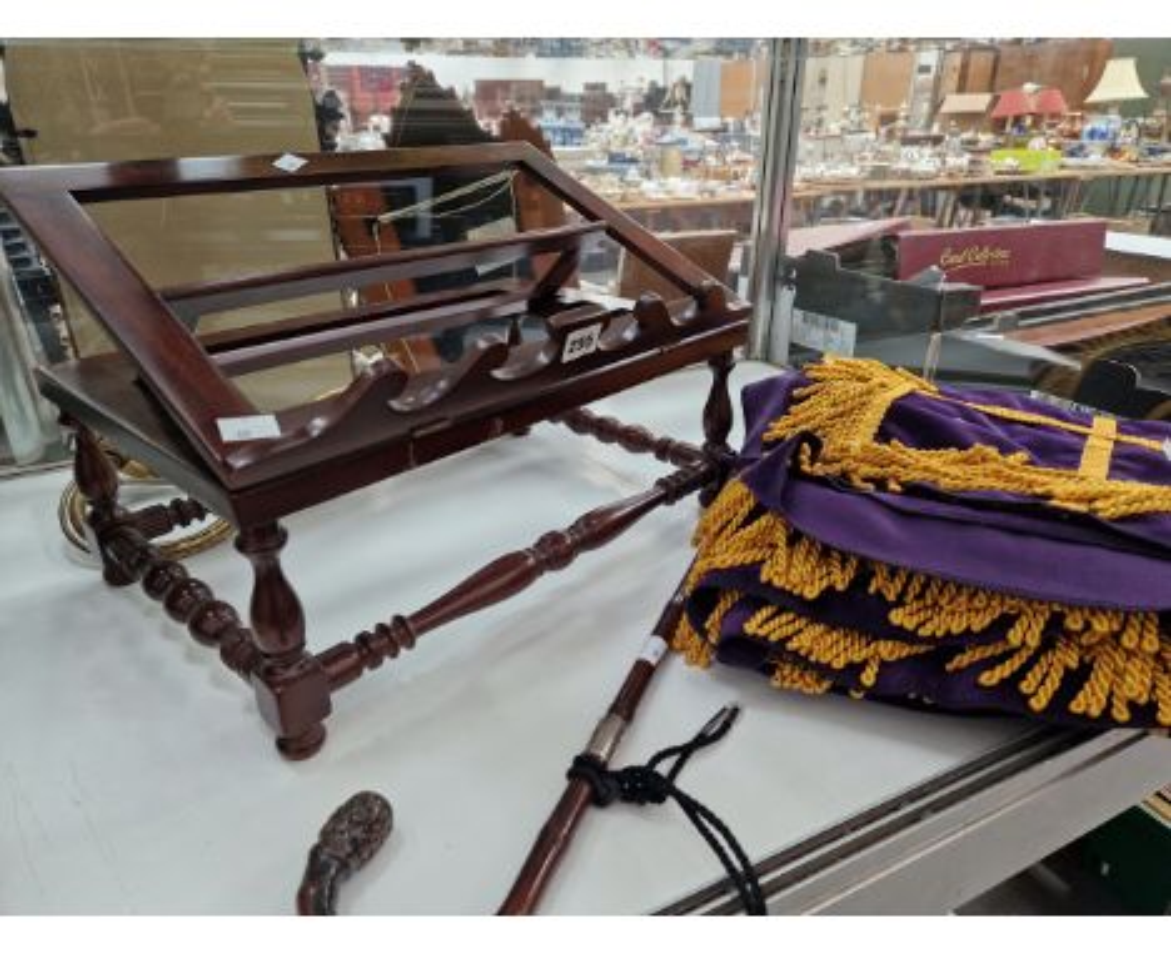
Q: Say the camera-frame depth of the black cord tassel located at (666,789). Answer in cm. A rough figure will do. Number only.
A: 72
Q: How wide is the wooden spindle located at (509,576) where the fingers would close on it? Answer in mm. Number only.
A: 25
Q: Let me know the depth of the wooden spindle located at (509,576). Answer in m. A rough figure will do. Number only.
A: 0.84
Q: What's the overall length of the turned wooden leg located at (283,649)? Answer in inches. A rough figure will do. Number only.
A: 6
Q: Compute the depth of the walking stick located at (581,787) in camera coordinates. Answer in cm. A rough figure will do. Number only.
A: 72
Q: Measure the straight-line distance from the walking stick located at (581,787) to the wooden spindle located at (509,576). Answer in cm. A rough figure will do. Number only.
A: 18
